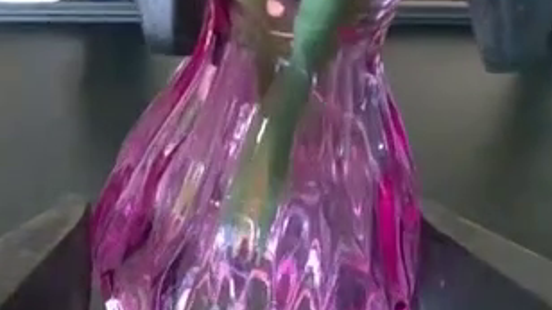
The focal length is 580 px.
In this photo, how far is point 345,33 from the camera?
3.09 inches

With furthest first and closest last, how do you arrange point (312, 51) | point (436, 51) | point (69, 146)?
point (436, 51) → point (69, 146) → point (312, 51)

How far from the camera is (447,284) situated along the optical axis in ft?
0.300

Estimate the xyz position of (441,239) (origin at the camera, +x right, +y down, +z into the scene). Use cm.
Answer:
(2.5, 1.3, 9.3)

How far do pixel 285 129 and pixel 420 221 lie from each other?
0.105 feet

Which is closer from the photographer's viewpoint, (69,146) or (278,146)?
(278,146)

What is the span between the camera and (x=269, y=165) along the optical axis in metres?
0.085

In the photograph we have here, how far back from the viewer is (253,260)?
8.8 centimetres

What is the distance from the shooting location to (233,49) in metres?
0.082

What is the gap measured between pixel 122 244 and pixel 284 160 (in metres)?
0.031

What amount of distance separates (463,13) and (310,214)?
40.8 cm

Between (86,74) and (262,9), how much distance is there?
1.092ft

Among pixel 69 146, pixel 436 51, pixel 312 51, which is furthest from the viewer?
pixel 436 51

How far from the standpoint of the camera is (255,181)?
85mm

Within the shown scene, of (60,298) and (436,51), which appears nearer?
(60,298)

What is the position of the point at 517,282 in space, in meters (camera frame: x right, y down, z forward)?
(0.030, 0.016, 0.078)

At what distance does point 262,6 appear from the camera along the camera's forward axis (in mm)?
76

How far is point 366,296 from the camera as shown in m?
0.093

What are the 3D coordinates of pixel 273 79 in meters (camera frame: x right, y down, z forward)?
(-0.001, -0.011, 0.081)

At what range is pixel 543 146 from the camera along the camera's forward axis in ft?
1.272

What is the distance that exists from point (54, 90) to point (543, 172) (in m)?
0.310

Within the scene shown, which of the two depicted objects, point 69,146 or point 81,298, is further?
point 69,146
